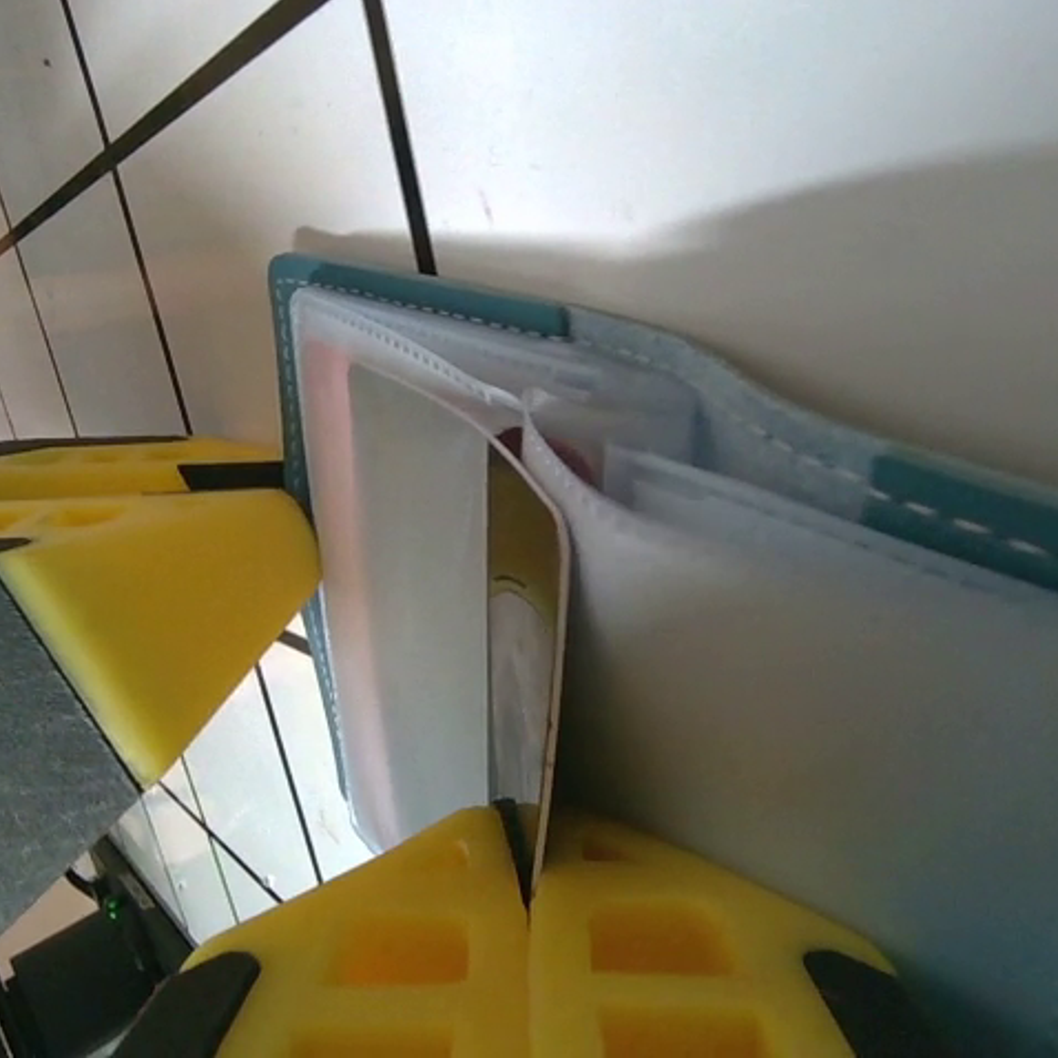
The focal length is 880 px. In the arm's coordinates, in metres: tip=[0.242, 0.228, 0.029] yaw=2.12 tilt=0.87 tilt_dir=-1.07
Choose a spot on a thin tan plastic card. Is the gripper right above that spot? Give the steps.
Thin tan plastic card: at (525, 638)
Where the gripper would land: (652, 777)
Error right in the image ~ -0.005 m
Error up in the image ~ 0.023 m
Image right, in the arm's axes = (cos(yaw), sin(yaw)) = (cos(2.12), sin(2.12)) = (-0.522, 0.853)
Image up, in the arm's axes = (-sin(yaw), cos(yaw)) = (-0.853, -0.522)
Move = error right * image right + error up * image up = -0.005 * (-0.522, 0.853) + 0.023 * (-0.853, -0.522) = (-0.017, -0.016) m
Goal = tip + move = (0.242, 0.228) + (-0.017, -0.016) = (0.225, 0.212) m
Length of the move = sqrt((-0.017)**2 + (-0.016)**2) = 0.023 m
Lined up (within 0.02 m)? 0.023 >= 0.02, so no
